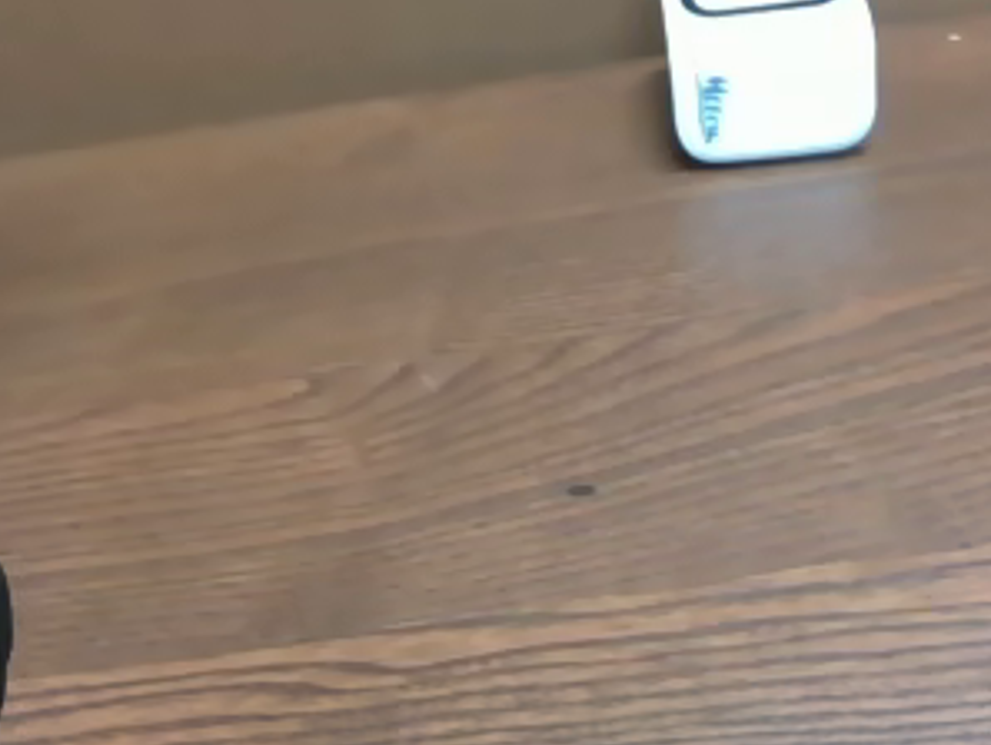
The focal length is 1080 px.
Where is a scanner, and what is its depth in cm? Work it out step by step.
Location: (769, 28)
Edges: (665, 41), (874, 19)
Apparent size = √((874 - 665)² + (41 - 19)²) = 210 px
True size ≈ 9.1 cm
Depth = focal length × true size / apparent size = 1080 × 9.1 / 210 = 46.8 cm
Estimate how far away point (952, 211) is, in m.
0.443
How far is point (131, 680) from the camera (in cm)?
30.1
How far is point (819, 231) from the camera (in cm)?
44.5
